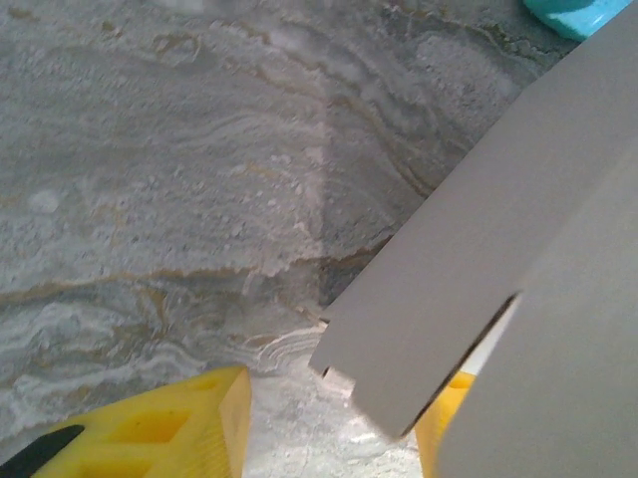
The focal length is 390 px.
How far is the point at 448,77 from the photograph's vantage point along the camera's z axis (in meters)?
0.23

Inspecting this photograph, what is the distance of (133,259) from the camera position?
178 millimetres

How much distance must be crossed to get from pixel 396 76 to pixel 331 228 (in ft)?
0.32

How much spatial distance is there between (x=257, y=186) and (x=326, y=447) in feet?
0.46

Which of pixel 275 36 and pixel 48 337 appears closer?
pixel 48 337

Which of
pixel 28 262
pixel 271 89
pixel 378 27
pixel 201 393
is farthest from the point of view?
pixel 378 27

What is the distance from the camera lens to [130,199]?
0.586ft

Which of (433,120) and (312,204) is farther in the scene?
(433,120)

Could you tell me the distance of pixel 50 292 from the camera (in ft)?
0.55

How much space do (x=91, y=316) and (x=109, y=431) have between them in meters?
0.13

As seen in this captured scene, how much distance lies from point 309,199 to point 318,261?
0.107ft

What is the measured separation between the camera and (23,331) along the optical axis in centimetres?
16.3

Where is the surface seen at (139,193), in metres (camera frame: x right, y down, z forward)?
(-0.085, -0.021, 0.180)

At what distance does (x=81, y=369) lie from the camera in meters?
0.17

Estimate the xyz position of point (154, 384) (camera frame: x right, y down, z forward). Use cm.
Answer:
(-7.8, 6.7, 17.8)

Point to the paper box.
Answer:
[558,378]

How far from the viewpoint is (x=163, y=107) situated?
0.18 metres

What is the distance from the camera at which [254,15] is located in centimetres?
20.1
